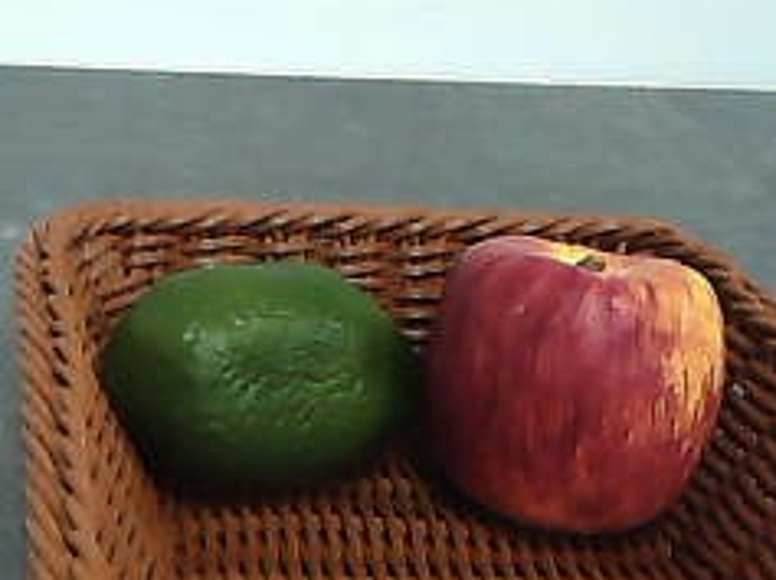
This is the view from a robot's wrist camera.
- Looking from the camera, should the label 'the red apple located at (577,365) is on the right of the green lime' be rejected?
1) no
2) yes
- 1
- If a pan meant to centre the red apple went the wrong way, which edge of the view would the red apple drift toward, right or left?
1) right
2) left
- 1
